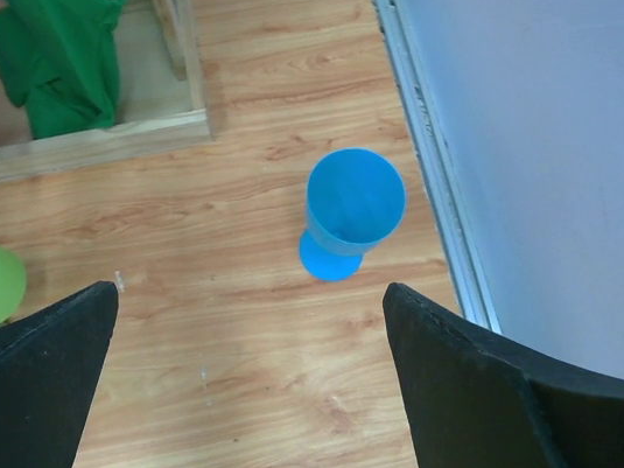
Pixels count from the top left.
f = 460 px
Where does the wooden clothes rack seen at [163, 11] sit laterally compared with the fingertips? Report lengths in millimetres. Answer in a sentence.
To line the gripper up with the wooden clothes rack, it needs to move 106 millimeters left.
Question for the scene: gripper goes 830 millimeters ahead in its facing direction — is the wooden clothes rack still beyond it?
Nope.
